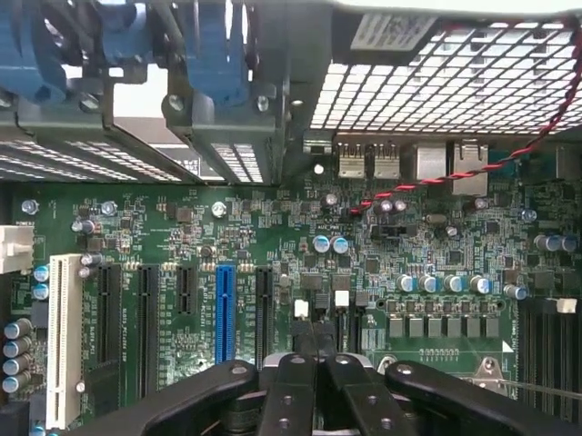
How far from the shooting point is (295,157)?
178 mm

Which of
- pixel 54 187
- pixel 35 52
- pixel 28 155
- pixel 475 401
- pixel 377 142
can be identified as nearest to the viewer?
pixel 35 52

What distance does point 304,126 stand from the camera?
0.147 meters

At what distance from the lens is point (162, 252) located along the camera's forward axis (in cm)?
19.1

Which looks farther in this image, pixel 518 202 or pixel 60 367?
pixel 518 202

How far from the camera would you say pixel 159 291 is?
0.191 metres

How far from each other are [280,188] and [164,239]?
2.68 inches

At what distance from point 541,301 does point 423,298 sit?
0.058 meters

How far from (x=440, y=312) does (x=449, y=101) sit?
0.123 meters

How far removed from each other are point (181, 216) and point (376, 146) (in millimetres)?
106

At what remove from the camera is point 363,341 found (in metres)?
0.193

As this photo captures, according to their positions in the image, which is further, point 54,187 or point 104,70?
point 54,187

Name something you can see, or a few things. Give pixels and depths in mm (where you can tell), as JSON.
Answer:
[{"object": "red-black cable", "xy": [473, 173]}, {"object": "board", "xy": [428, 246], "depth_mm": 195}]

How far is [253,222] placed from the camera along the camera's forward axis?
19.3 centimetres

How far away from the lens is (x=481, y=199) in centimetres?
18.6

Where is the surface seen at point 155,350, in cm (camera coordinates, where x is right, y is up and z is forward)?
(-7.1, -6.8, 18.9)

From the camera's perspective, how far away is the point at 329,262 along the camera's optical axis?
19.2 centimetres

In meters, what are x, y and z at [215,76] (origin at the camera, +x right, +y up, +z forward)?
(-0.015, 0.028, 0.069)
